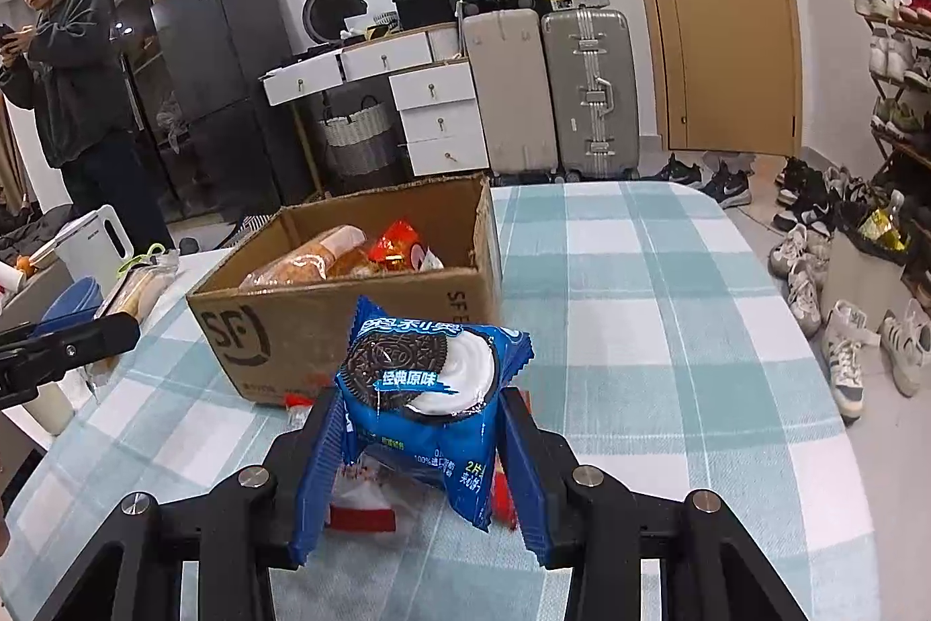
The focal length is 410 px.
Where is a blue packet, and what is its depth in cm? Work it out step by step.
Location: (420, 385)
Edge pixels: (338, 387), (496, 429)
Size in the image = sqrt((496 - 338)^2 + (429 - 387)^2) = 163 px
True size ≈ 4.6 cm
Distance from the camera = focal length * true size / size in the image = 410 * 4.6 / 163 = 11.6 cm
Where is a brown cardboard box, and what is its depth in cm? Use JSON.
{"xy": [278, 340], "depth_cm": 28.0}
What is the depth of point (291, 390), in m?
0.315
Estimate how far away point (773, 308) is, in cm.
28.9
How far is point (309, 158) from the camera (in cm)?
245.9
